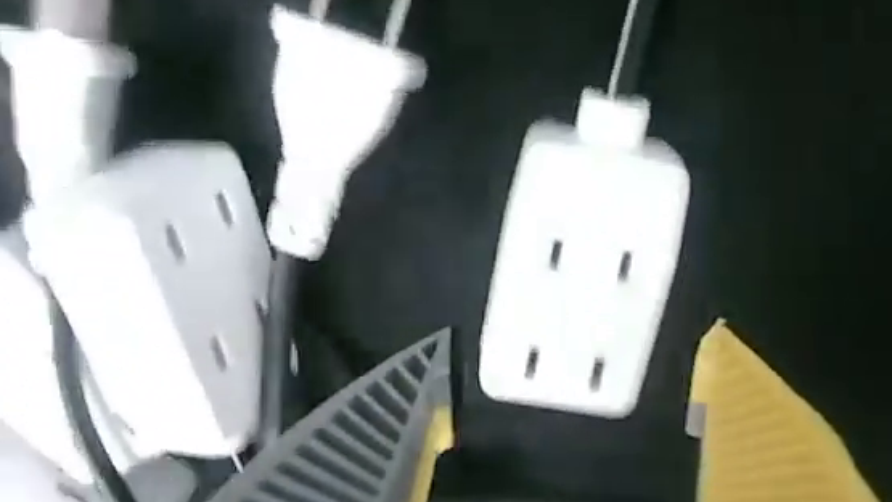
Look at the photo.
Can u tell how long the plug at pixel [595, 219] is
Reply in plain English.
Somewhere around 0.055 metres.
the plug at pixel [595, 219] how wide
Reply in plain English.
Around 0.029 metres across.
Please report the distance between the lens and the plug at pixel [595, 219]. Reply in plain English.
Somewhere near 0.117 metres.
